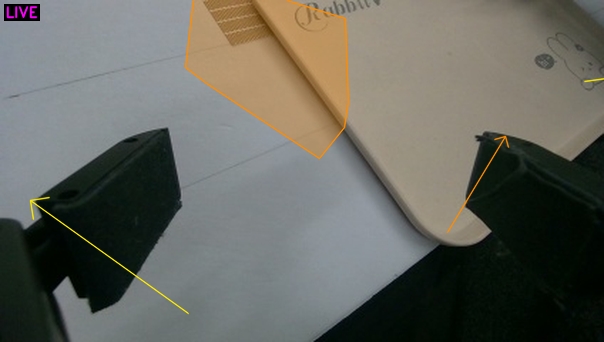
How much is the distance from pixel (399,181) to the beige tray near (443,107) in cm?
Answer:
8.8
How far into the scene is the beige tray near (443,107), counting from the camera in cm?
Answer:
25.2
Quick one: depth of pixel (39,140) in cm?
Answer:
16.4
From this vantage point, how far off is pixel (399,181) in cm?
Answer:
20.9
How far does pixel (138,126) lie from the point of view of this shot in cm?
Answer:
18.3
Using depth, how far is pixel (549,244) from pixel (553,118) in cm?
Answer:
28.6
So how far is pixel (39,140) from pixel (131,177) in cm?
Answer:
14.0
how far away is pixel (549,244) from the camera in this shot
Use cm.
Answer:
6.5
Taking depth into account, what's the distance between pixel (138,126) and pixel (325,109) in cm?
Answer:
12.4
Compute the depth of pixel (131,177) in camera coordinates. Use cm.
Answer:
7.1
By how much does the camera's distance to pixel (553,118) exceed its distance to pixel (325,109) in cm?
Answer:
5.3
